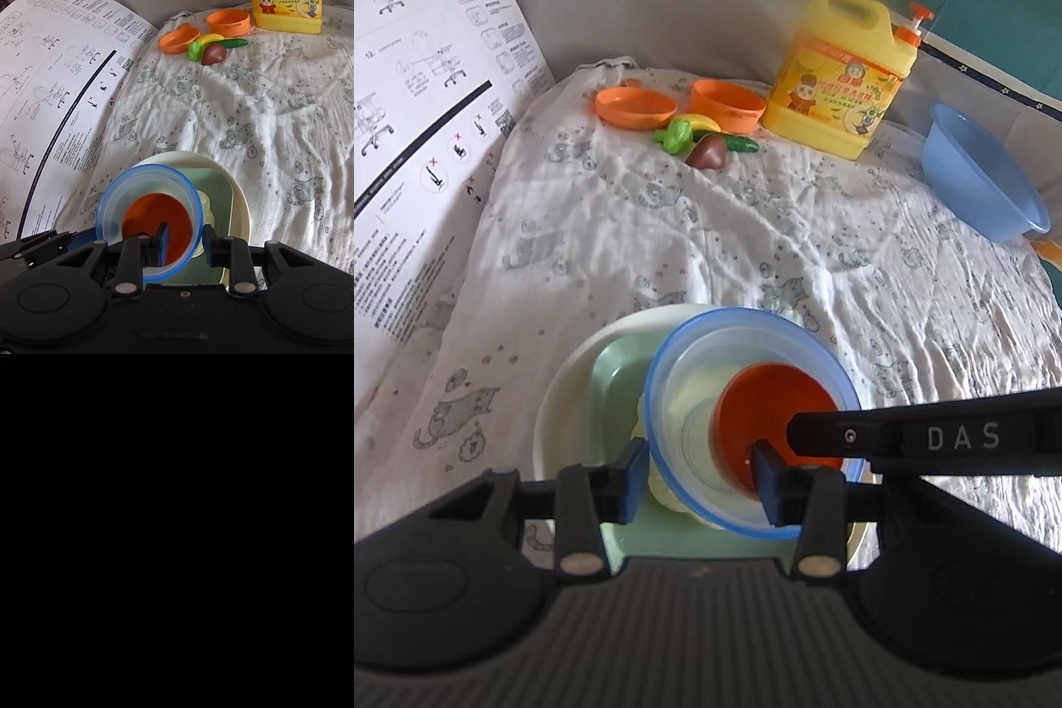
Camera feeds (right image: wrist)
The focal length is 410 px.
The photo places the large instruction sheet at column 369, row 190 at a depth of 20 centimetres.
The photo places the orange bowl at column 767, row 403 at a depth of 17 centimetres.
The photo places the blue basin at column 979, row 180 at a depth of 43 centimetres.
